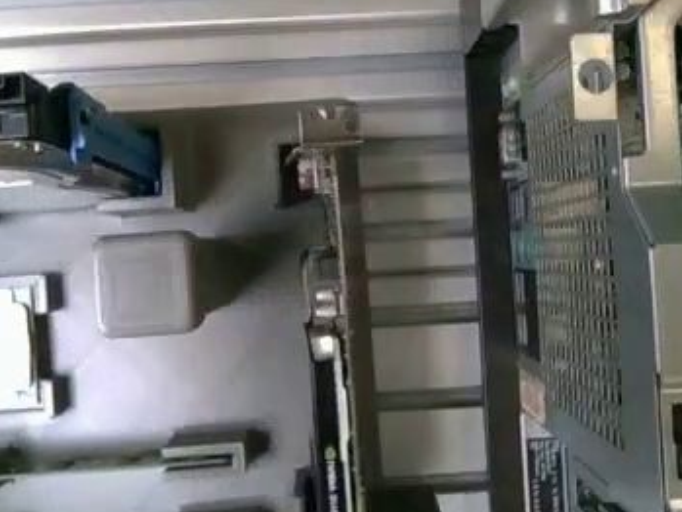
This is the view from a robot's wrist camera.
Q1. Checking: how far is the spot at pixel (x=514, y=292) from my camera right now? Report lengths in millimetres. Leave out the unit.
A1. 347

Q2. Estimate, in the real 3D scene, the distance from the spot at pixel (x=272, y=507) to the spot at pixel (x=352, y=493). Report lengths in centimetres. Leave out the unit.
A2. 8.5

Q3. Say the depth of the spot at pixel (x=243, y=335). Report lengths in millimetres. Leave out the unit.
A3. 355

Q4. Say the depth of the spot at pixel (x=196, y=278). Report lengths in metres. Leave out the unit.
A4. 0.220

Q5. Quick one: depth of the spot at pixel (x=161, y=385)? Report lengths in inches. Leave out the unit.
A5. 14.0

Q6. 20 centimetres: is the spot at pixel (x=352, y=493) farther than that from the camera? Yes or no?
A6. Yes.

